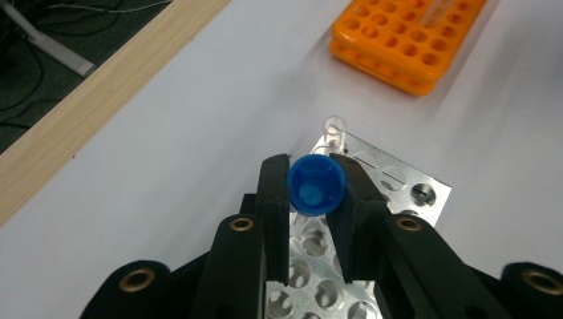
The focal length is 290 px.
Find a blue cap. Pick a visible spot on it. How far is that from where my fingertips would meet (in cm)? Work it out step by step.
Where the fingertips would meet: pixel (307, 176), depth ≈ 11.2 cm
Blue cap: pixel (315, 177), depth ≈ 9.1 cm
Forward = object depth - fingertip depth = 9.1 - 11.2 = -2.1 cm
Right of the fingertips ≈ 0.0 cm
Down from the fingertips ≈ -0.1 cm
Straight-line distance = √(forward² + right² + down²) = √((-2.1)² + 0.0² + (-0.1)²) = 2.1 cm
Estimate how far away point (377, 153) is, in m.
0.22
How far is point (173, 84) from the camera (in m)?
0.35
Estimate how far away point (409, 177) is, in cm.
21.0
